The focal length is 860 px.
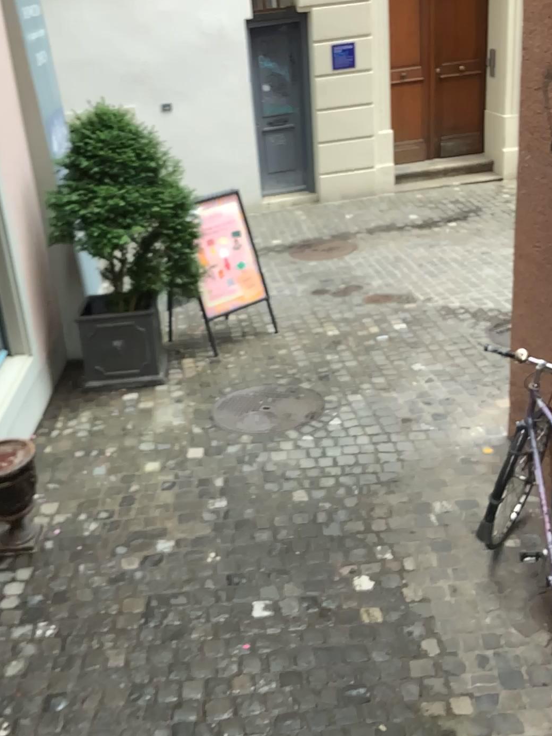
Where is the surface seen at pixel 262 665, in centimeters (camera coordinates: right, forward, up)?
(-5, 345, -116)

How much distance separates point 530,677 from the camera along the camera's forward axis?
10.8 feet

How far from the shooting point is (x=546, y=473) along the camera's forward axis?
11.9 feet

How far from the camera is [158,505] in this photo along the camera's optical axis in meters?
4.49

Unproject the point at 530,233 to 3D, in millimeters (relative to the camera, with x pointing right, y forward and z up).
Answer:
(1105, 3741, 586)

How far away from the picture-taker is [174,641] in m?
3.60

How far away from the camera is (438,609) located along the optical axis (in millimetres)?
3657

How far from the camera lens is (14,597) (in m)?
3.91

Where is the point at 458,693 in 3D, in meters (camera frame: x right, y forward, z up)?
(0.67, 3.25, -1.18)

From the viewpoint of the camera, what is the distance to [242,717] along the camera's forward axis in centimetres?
322

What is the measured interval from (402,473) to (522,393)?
78 centimetres

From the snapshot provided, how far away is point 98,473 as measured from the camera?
4.83m

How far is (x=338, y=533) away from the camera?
4.16m
